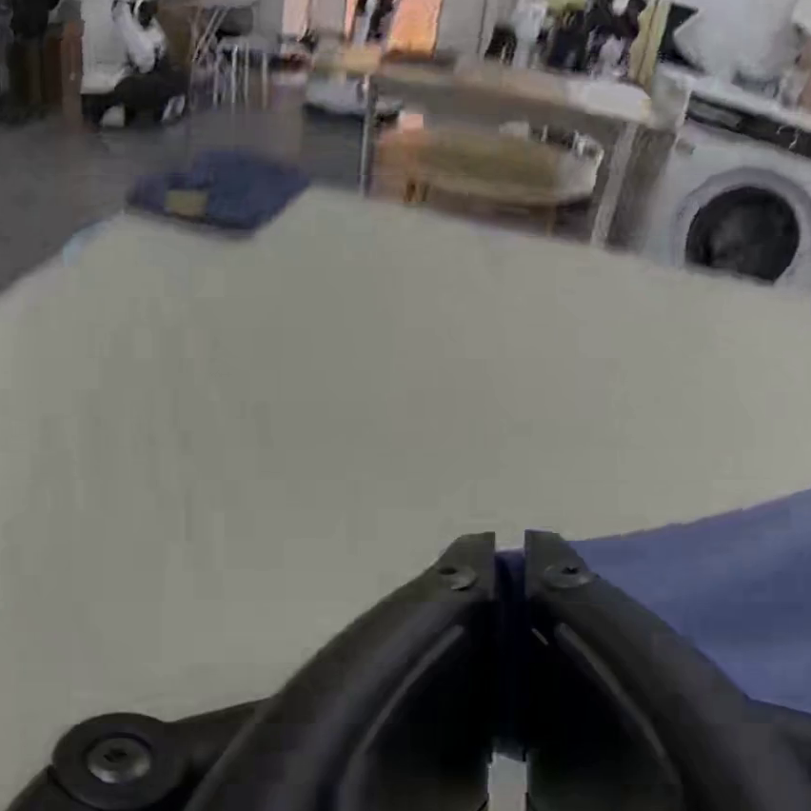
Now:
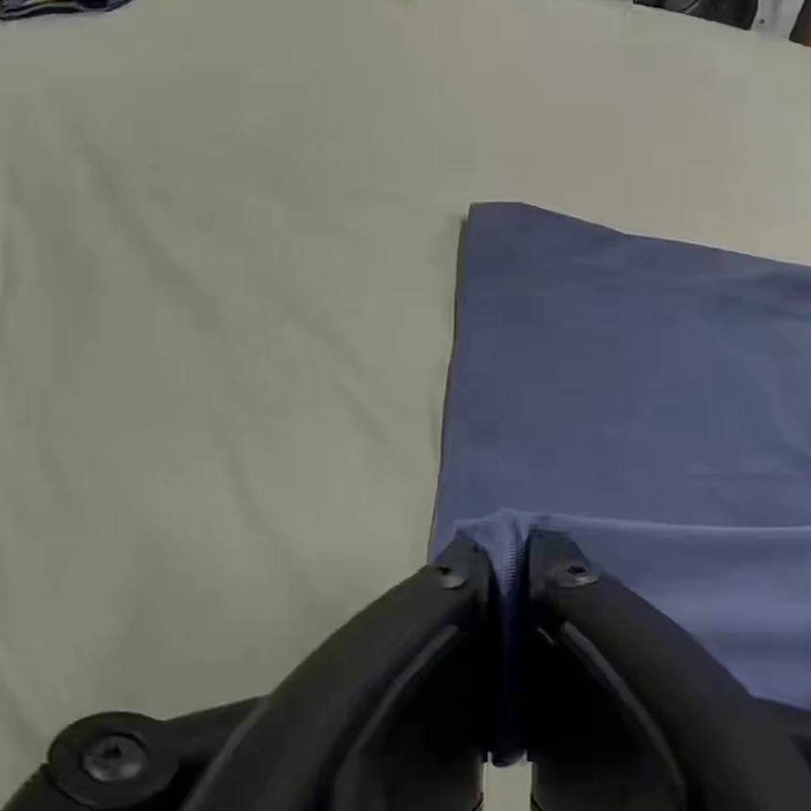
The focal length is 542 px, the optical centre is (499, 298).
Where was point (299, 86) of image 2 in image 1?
[417, 374]
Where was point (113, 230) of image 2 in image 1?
[281, 499]
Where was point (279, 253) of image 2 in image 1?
[417, 542]
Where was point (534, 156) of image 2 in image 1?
[601, 462]
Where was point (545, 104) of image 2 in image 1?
[611, 405]
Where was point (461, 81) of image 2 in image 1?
[545, 379]
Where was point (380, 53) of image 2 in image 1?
[480, 341]
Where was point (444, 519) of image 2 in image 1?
hidden
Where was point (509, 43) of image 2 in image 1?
[583, 331]
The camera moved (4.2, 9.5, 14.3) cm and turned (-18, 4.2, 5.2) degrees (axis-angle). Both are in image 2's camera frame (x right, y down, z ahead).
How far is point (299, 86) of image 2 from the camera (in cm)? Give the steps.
Same point in image 1: (417, 374)
Lens distortion: too large to triangulate
Depth ≈ 43.0 cm
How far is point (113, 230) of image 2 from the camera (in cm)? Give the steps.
Same point in image 1: (281, 499)
Lens distortion: too large to triangulate
Depth ≈ 28.7 cm
